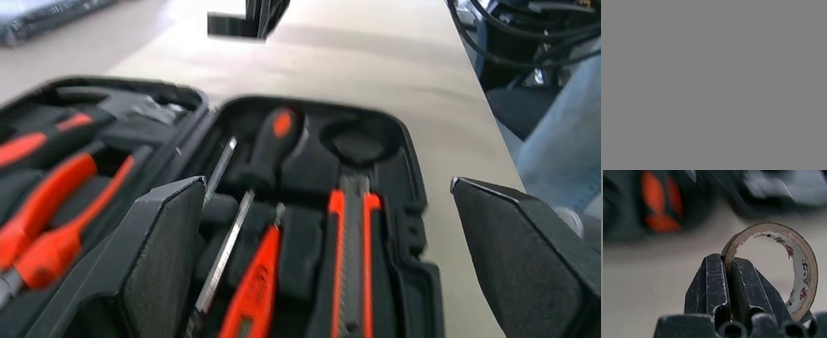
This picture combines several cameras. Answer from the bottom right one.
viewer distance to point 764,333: 5.5 cm.
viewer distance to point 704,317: 6.0 cm.
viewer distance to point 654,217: 16.6 cm.
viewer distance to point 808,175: 18.1 cm.
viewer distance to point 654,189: 17.2 cm.
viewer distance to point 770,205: 17.4 cm.
